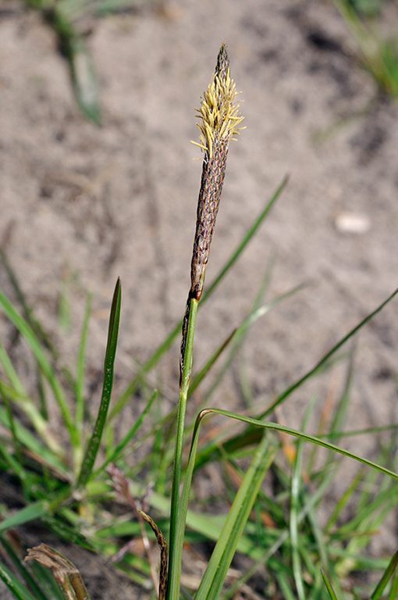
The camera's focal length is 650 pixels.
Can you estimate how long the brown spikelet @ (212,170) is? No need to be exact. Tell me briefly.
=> My estimate is 3 cm.
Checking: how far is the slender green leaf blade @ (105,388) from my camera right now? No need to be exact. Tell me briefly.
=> It's 7 cm away.
